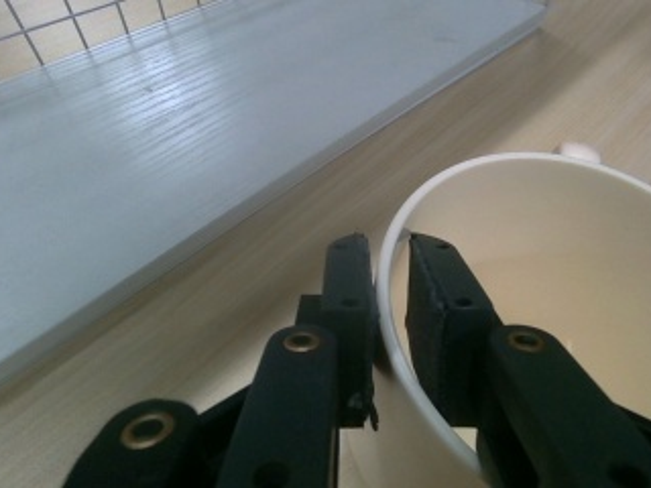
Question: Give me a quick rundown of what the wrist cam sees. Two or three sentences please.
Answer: A black two-fingered gripper is straddling the rim of a white or cream cup on a light wood-look surface. A pale grey board lies to the upper left, with some wire grid at the top-left corner. The cup looks empty as far as I can see.

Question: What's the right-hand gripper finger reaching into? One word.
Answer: Cup

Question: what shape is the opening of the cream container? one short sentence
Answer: The opening is round.

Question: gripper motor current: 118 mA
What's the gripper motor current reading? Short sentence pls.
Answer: The gripper motor current is 118 mA.

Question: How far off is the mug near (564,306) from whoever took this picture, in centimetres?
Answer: roughly 16.6 cm

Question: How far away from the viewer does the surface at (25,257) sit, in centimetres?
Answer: roughly 17.6 cm

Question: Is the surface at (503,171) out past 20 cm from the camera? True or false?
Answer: false

